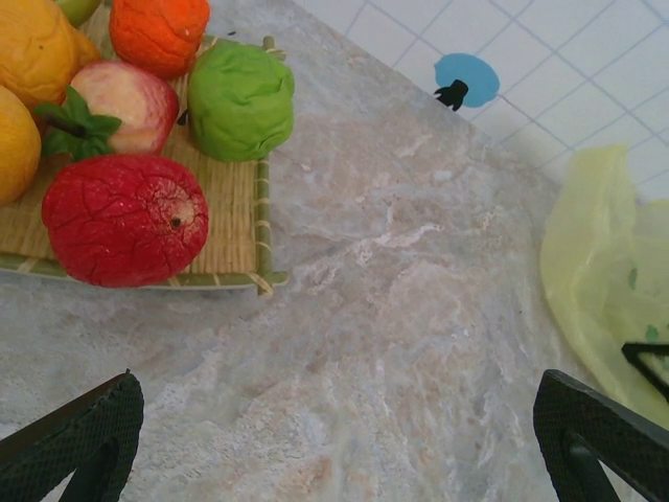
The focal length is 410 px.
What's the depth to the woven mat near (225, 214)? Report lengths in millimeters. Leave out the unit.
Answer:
261
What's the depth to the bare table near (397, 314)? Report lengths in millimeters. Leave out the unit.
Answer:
317
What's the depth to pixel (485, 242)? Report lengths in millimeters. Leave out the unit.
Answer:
421
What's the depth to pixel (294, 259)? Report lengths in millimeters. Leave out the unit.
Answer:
287
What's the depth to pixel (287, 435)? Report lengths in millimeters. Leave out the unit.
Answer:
233
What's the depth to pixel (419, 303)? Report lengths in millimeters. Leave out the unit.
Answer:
334
